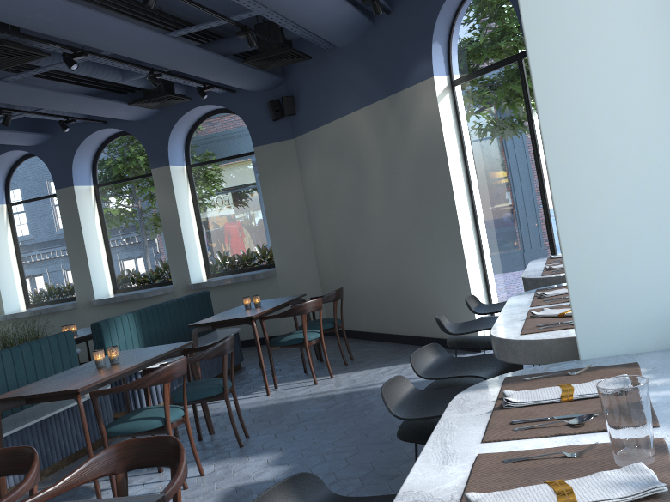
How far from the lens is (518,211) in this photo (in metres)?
6.79

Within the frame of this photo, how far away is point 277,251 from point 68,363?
13.5 feet

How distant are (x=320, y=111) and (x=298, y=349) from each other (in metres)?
2.96

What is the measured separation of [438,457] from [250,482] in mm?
3507

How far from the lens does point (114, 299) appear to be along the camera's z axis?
10860mm

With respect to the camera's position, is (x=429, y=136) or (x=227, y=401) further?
(x=429, y=136)

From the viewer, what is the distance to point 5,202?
480 inches

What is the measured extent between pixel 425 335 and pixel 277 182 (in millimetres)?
3326

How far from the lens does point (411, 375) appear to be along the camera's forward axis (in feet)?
22.4

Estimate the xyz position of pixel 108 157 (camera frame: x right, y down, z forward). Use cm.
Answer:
(-341, -141, 1161)

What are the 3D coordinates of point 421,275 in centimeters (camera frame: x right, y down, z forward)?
(91, 25, 800)

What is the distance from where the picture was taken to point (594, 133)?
1.89 metres

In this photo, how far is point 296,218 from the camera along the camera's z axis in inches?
404

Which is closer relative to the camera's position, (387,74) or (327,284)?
(387,74)

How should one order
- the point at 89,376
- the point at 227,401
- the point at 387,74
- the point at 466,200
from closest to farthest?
1. the point at 89,376
2. the point at 227,401
3. the point at 466,200
4. the point at 387,74

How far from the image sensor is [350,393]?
6580 mm

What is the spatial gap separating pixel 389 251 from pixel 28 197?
6.55 metres

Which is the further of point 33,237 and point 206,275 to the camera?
point 33,237

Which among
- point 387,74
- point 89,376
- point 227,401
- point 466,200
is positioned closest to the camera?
point 89,376

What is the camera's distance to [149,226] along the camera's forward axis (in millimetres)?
11500

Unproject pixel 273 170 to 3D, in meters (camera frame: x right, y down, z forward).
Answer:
(-0.82, -1.09, 10.28)

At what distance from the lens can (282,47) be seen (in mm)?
8375

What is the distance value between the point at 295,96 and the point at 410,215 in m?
2.83
